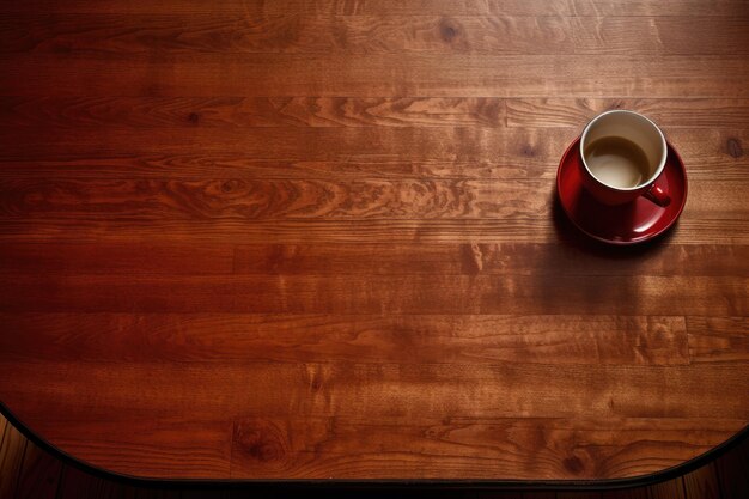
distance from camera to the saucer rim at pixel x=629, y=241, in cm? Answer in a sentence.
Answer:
From the lens, the saucer rim at pixel x=629, y=241 is about 107.0 cm away.
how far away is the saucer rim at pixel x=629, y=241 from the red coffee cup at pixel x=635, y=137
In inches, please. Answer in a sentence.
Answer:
The segment joining the red coffee cup at pixel x=635, y=137 and the saucer rim at pixel x=629, y=241 has a length of 4.4 in.
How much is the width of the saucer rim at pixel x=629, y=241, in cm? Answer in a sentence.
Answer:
The span of the saucer rim at pixel x=629, y=241 from edge to edge is 14.2 cm.
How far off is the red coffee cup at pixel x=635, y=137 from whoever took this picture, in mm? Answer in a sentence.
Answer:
Looking through the camera, the red coffee cup at pixel x=635, y=137 is about 1057 mm away.
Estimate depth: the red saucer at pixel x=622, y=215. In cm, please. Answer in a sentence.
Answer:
The z-distance from the camera to the red saucer at pixel x=622, y=215 is 107.9 cm.
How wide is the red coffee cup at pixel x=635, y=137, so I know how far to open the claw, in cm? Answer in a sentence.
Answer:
Width-wise, the red coffee cup at pixel x=635, y=137 comes in at 9.2 cm.
